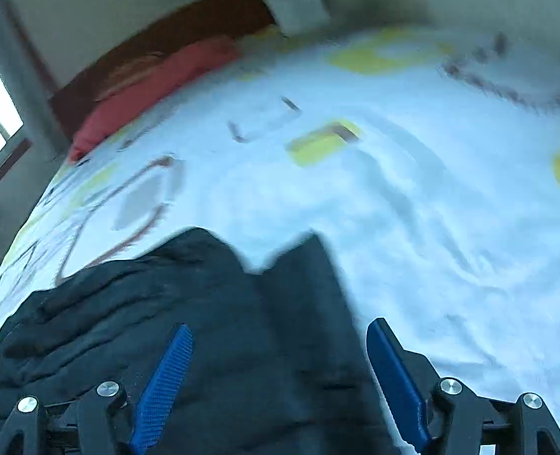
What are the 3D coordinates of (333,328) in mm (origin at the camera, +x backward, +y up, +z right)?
(-164, -56, 30)

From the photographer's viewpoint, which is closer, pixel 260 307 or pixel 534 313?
pixel 534 313

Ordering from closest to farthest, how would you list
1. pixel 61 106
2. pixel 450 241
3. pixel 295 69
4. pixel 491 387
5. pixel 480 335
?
pixel 491 387 < pixel 480 335 < pixel 450 241 < pixel 295 69 < pixel 61 106

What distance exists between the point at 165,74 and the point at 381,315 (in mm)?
1279

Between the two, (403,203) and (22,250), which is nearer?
(403,203)

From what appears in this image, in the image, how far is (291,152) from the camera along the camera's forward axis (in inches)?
13.50

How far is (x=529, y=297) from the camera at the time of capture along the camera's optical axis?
128 mm

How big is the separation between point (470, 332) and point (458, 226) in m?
0.08

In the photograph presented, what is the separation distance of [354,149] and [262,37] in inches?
51.64

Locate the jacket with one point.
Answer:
(234, 388)

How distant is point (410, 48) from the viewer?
18.23 inches

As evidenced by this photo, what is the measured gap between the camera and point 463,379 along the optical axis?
119 mm

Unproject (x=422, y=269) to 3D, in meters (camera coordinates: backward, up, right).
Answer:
(-0.176, -0.025, 0.089)

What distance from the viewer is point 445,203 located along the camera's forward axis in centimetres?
20.2

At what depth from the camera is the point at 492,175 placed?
19.8 cm

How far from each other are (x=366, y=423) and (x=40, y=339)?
308 mm

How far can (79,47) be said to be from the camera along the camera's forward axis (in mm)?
1260

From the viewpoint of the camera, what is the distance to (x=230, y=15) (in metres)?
1.35
